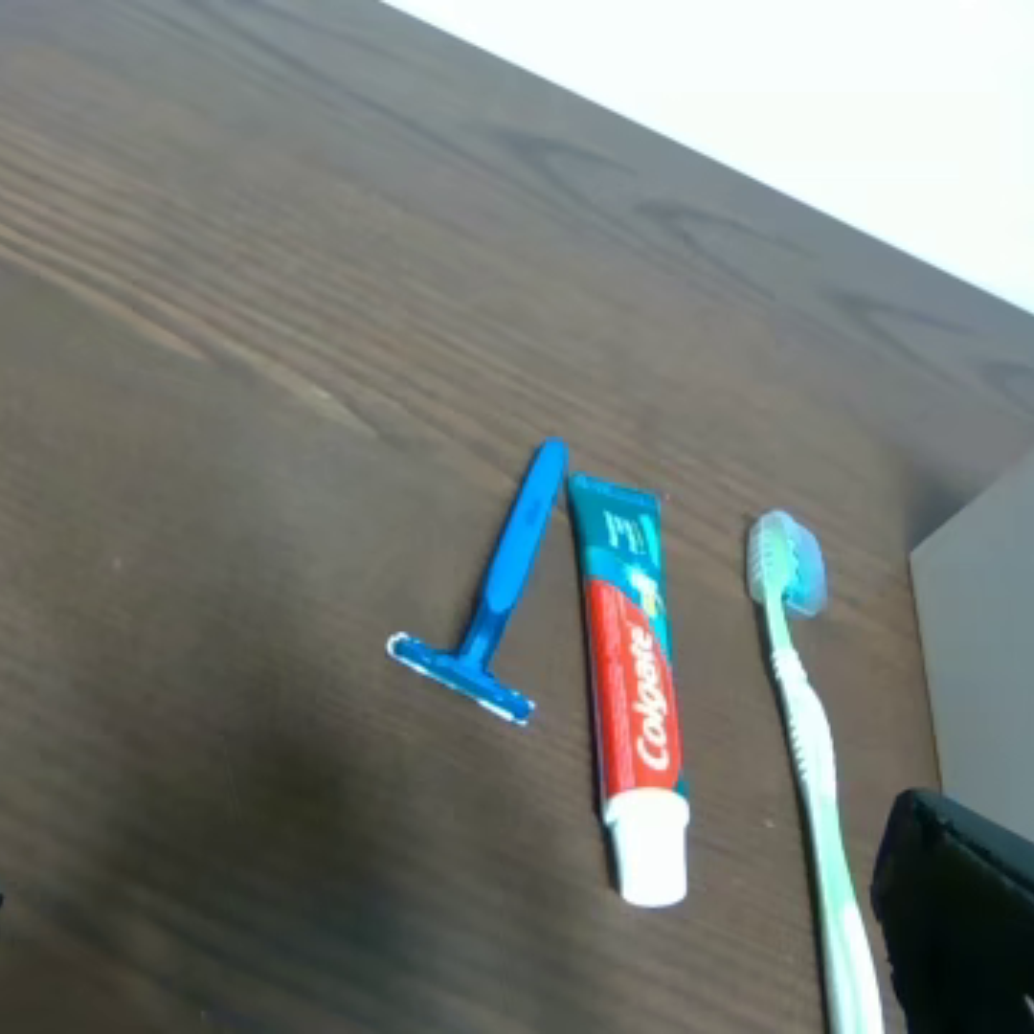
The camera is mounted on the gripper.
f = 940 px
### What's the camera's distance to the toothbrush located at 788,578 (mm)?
~322 mm

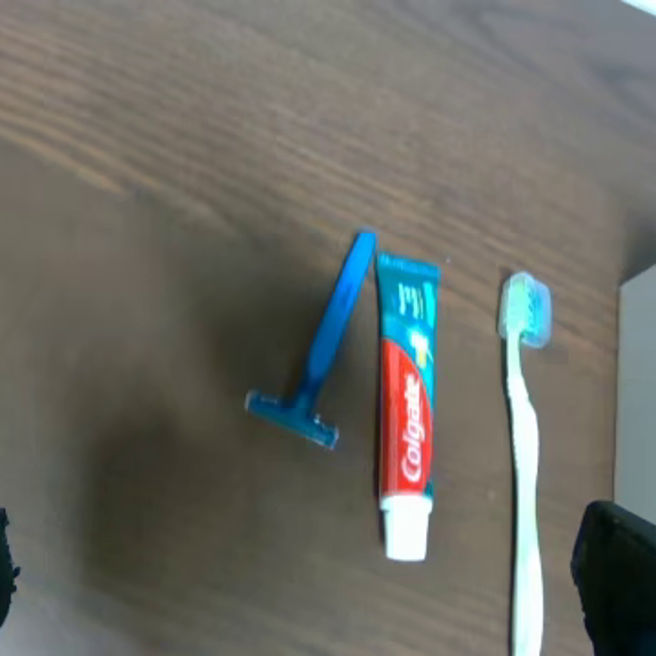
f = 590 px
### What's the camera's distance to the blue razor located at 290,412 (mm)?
~264 mm

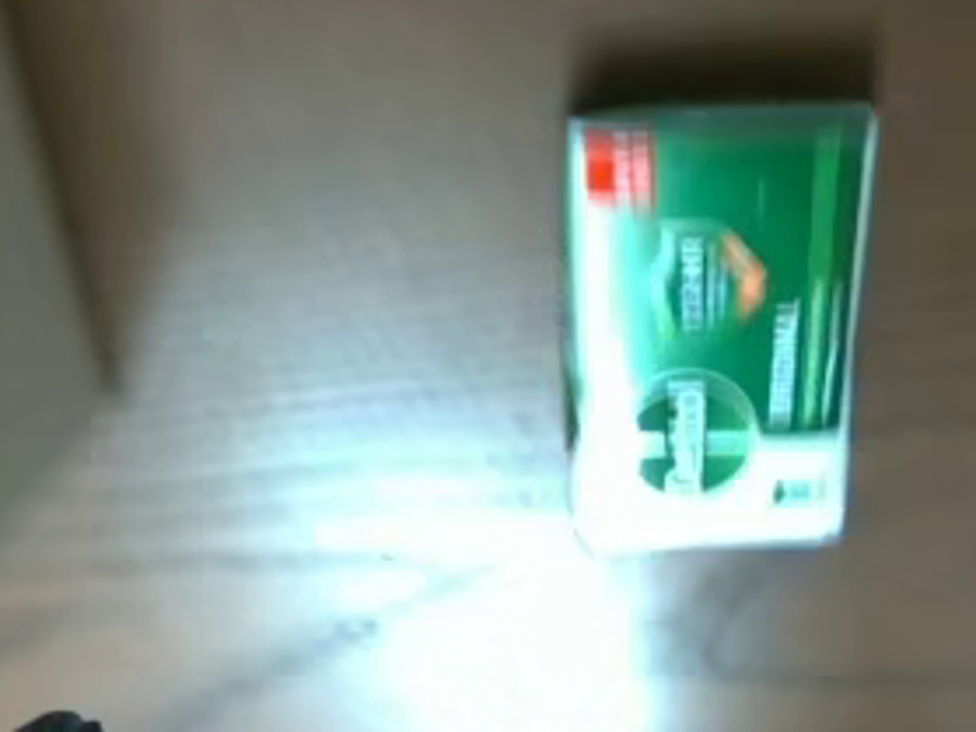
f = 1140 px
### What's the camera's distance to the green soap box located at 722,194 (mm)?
~204 mm

